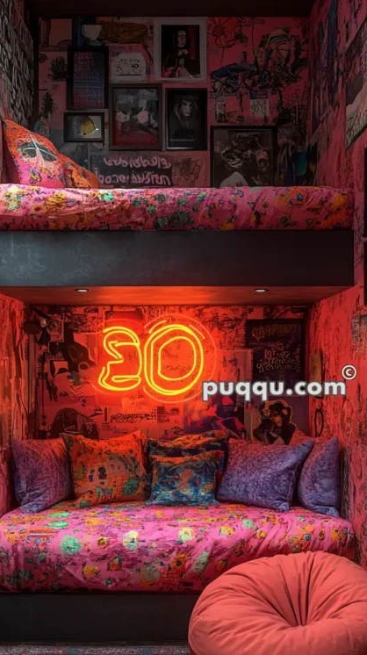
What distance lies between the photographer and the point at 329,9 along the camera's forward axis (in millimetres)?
3620

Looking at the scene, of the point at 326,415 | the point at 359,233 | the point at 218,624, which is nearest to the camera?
the point at 218,624

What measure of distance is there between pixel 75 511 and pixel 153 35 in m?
3.16

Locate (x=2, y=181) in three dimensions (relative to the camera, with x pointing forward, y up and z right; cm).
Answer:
(330, 80, -100)

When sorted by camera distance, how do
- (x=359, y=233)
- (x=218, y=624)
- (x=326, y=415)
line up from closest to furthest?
(x=218, y=624) < (x=359, y=233) < (x=326, y=415)

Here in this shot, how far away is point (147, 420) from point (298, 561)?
5.35ft

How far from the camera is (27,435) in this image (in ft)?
12.8

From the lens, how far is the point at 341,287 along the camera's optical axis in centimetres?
312

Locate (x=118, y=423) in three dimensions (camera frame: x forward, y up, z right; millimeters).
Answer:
(4068, -662, -450)

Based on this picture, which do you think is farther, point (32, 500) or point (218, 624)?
point (32, 500)

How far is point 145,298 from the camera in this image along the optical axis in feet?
11.8

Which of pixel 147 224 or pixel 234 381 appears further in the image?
pixel 234 381

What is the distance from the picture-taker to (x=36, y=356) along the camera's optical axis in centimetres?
405

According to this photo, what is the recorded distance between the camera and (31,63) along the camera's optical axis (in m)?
4.01

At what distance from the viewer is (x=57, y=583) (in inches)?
113

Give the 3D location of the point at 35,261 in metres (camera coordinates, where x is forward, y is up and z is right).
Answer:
(2.99, 0.33, -0.74)

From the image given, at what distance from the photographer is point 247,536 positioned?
9.71 ft

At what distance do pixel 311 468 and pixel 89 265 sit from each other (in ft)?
5.44

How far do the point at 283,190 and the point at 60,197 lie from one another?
43.5 inches

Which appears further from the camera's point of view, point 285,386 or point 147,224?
point 285,386

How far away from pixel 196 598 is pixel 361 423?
1197 millimetres

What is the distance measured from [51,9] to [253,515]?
347cm

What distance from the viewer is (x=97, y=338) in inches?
161
